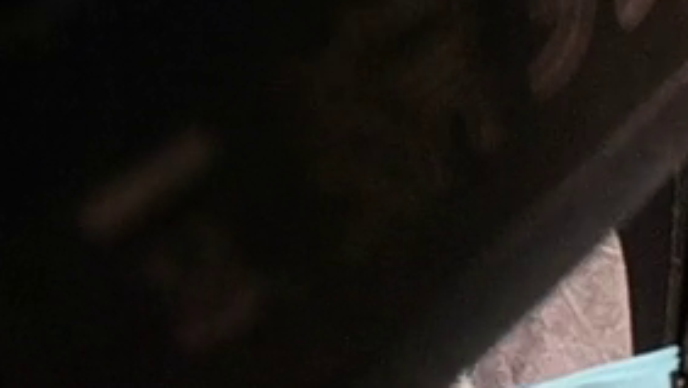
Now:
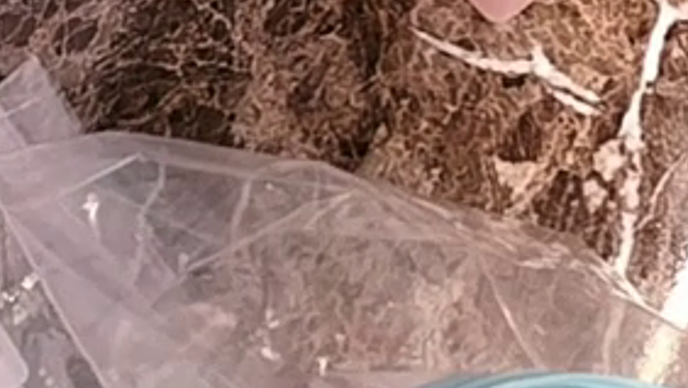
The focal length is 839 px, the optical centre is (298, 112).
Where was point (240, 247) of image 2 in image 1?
out of view
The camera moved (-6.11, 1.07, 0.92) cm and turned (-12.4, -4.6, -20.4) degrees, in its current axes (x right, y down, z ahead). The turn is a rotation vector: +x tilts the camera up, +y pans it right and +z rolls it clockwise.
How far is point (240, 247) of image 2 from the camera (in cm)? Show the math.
Same point in image 1: out of view, so can't triangulate
Estimated depth: about 29.0 cm
